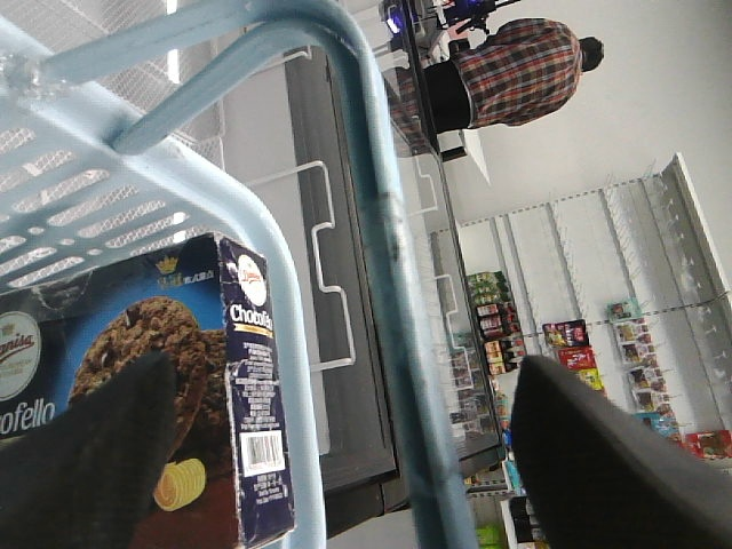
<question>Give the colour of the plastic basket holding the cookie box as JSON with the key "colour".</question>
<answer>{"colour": "light blue"}</answer>
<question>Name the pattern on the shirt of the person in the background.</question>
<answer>Plaid</answer>
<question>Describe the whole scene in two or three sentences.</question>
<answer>The view is tilted sideways in what looks like a shop, with a boxed Chocofello cookie product in a plastic basket close to the camera. Behind it are a dark counter or case, wall shelving with colourful packaged goods, and a person facing away. Two dark, blurry gripper fingers show at the lower edge.</answer>
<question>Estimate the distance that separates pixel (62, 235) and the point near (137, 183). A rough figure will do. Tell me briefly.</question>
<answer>roughly 5 cm</answer>
